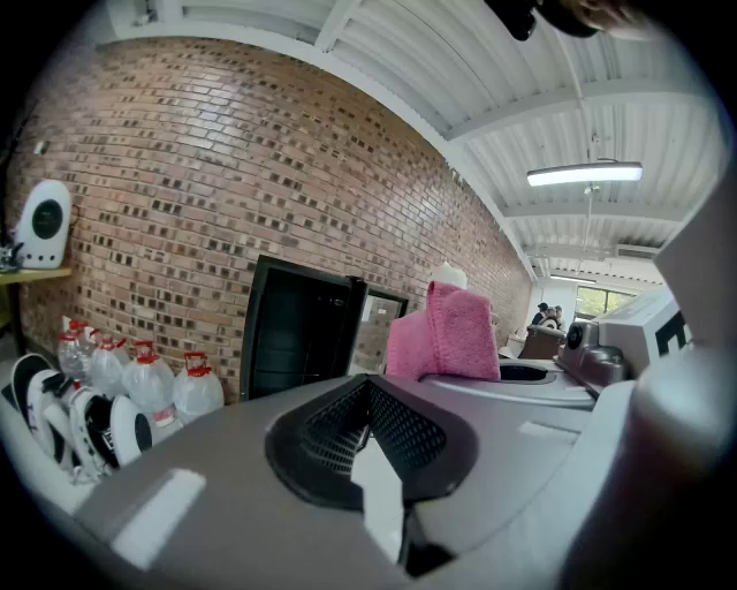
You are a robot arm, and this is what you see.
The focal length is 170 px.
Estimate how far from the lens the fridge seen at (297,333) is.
89.0 centimeters
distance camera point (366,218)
106.5 centimeters
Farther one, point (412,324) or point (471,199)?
point (471,199)
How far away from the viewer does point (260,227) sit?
76.8 centimeters
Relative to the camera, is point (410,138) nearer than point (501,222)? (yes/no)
yes
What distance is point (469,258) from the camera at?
178.1 centimeters
